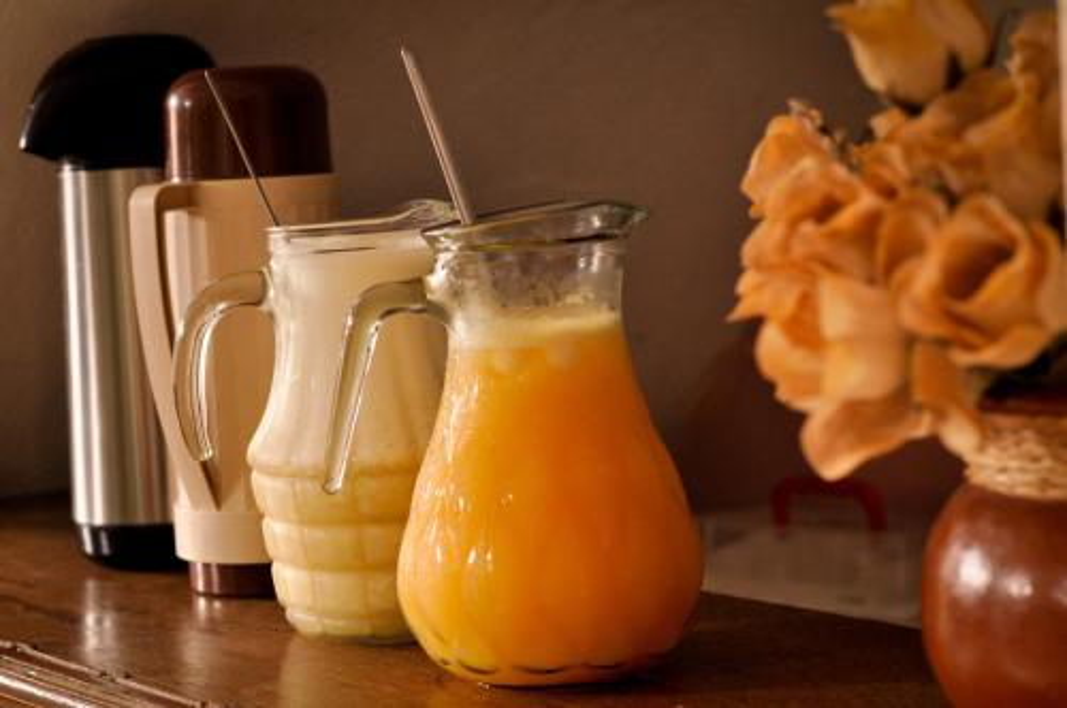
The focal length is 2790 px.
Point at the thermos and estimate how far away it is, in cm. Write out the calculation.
Position in the image: (97, 282)
Opposite edges: (101, 39), (118, 564)
Size in pixels = sqrt((118 - 101)**2 + (564 - 39)**2) = 525 px
Physical size ~ 34.8 cm
Distance from the camera = focal length * physical size / size in pixels = 2790 * 34.8 / 525 = 184.9 cm
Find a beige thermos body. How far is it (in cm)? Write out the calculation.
Position in the image: (212, 250)
Opposite edges: (199, 591), (242, 71)
Size in pixels = sqrt((242 - 199)**2 + (591 - 71)**2) = 522 px
Physical size ~ 31.5 cm
Distance from the camera = focal length * physical size / size in pixels = 2790 * 31.5 / 522 = 168.4 cm
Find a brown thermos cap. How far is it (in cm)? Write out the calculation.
Position in the image: (255, 116)
Opposite edges: (167, 129), (327, 118)
Size in pixels = sqrt((327 - 167)**2 + (129 - 118)**2) = 160 px
Physical size ~ 9.7 cm
Distance from the camera = focal length * physical size / size in pixels = 2790 * 9.7 / 160 = 169.1 cm
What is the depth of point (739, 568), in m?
2.309
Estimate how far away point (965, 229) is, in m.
1.226
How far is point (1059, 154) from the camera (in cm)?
125.9
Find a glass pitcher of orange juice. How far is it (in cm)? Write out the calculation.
Position in the image: (532, 459)
Opposite edges: (498, 216), (562, 681)
Size in pixels = sqrt((562 - 498)**2 + (681 - 216)**2) = 469 px
Physical size ~ 24.1 cm
Distance from the camera = focal length * physical size / size in pixels = 2790 * 24.1 / 469 = 143.4 cm
